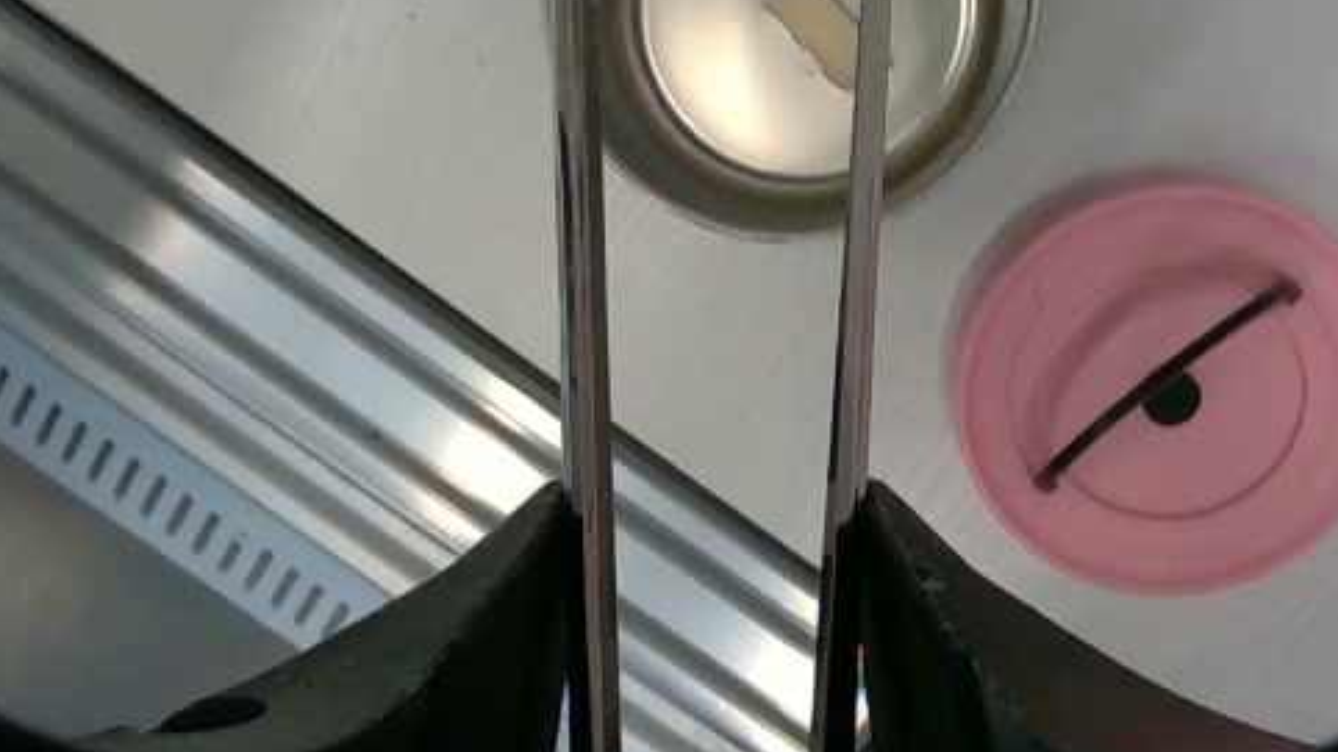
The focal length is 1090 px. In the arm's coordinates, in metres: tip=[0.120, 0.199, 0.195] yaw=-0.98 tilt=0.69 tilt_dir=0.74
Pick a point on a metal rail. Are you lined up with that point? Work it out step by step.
Metal rail: at (267, 223)
Going straight down, the gripper lands at: (794, 290)
Gap right in the picture ≈ -0.171 m
Gap up in the picture ≈ 0.017 m
Picture right, in the arm's axes = (cos(yaw), sin(yaw)) = (cos(-0.98), sin(-0.98)) = (0.557, -0.830)
Picture up, in the arm's axes = (-sin(yaw), cos(yaw)) = (0.830, 0.557)
Move = gap right * picture right + gap up * picture up = -0.171 * (0.557, -0.830) + 0.017 * (0.830, 0.557) = (-0.081, 0.151) m
Target = tip + move = (0.120, 0.199) + (-0.081, 0.151) = (0.039, 0.350) m
Length of the move = sqrt((-0.081)^2 + 0.151^2) = 0.171 m
Lined up (within 0.02 m)? 0.171 >= 0.02, so no
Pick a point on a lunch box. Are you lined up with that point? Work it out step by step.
Lunch box: at (698, 15)
Going straight down, the gripper lands at: (794, 290)
Gap right in the picture ≈ -0.029 m
Gap up in the picture ≈ 0.081 m
Picture right, in the arm's axes = (cos(yaw), sin(yaw)) = (cos(-0.98), sin(-0.98)) = (0.557, -0.830)
Picture up, in the arm's axes = (-sin(yaw), cos(yaw)) = (0.830, 0.557)
Move = gap right * picture right + gap up * picture up = -0.029 * (0.557, -0.830) + 0.081 * (0.830, 0.557) = (0.051, 0.069) m
Target = tip + move = (0.120, 0.199) + (0.051, 0.069) = (0.171, 0.268) m
Length of the move = sqrt(0.051^2 + 0.069^2) = 0.086 m
Lined up (within 0.02 m)? 0.086 >= 0.02, so no
